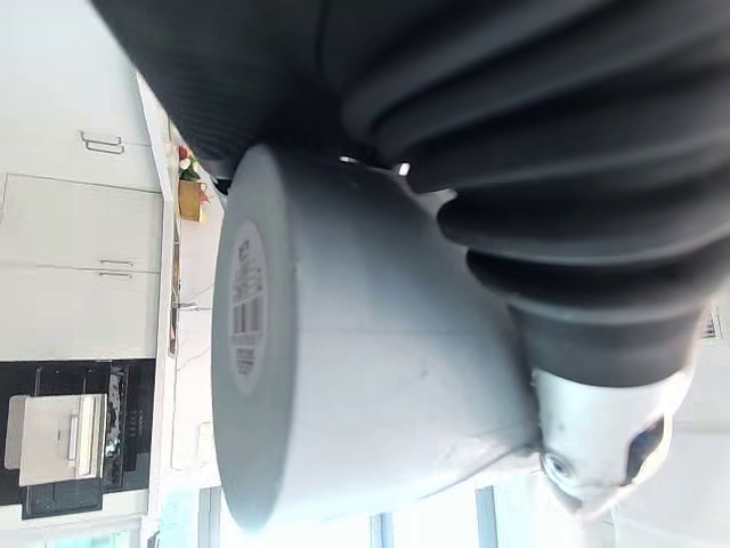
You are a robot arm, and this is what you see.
**What's the distance from my viewpoint to the spot at pixel 549,405? Roughly is fine.**
73 mm

**Does the spot at pixel 460,243 sit beyond the 120 mm mark from the camera? Answer yes or no.**
no

**Give me the range from the camera to the spot at pixel 341,226. Roughly is fine.**
70 mm

**What is the depth value of the spot at pixel 209,93? Roughly is fine.**
70 mm

**Could you check if the spot at pixel 365,349 is closer to the camera than 100 mm? Answer yes or no.**
yes

**Find the real distance, not the image one, between the spot at pixel 209,93 and the spot at pixel 316,507. Roughly is fine.**
83 mm

**Need depth of the spot at pixel 356,507 from the camera. Roughly is fine.**
69 mm

**Give me the range from the camera to the spot at pixel 316,507. Roughly is fine.**
65 mm

